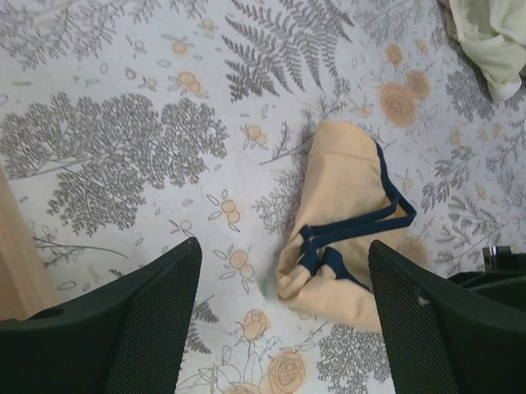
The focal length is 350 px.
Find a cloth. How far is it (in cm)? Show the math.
Pixel: (351, 196)
Endpoints: (323, 316), (374, 141)
Size in the image = sqrt((374 - 323)**2 + (316 - 141)**2) = 182 px
Real size ~ 13.5 cm
Distance from the camera = focal length * real size / size in the image = 350 * 13.5 / 182 = 26.0 cm
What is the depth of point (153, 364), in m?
0.10
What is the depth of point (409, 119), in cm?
33.8
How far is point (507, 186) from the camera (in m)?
0.38
